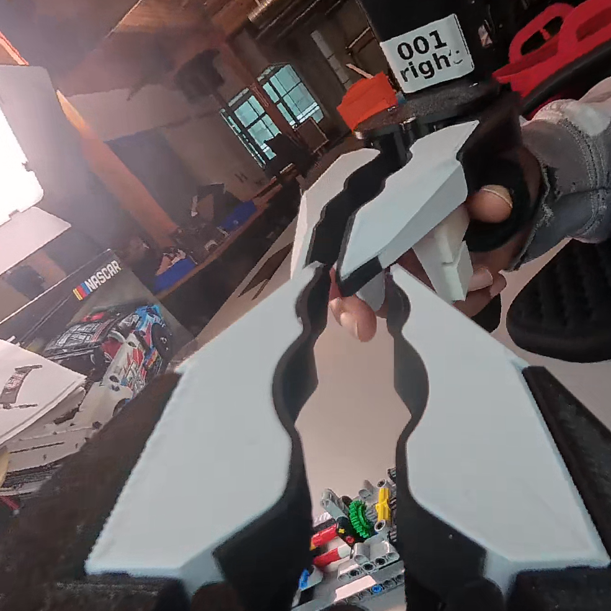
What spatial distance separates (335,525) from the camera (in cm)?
31.8

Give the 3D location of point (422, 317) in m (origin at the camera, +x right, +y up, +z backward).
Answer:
(0.027, -0.003, -0.109)

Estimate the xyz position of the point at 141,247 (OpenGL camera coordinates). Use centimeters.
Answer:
(-121.2, 44.2, -410.4)

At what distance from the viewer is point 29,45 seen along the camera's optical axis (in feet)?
13.884

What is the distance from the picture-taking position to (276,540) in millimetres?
69

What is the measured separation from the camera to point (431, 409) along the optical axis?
84 millimetres

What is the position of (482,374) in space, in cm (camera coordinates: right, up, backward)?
(3.4, -1.3, -9.0)

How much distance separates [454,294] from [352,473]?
9.09 inches

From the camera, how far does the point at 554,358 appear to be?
32.2cm

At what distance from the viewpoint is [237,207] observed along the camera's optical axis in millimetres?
4284

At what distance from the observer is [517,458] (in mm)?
73

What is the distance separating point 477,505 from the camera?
0.067 m

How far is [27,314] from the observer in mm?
690
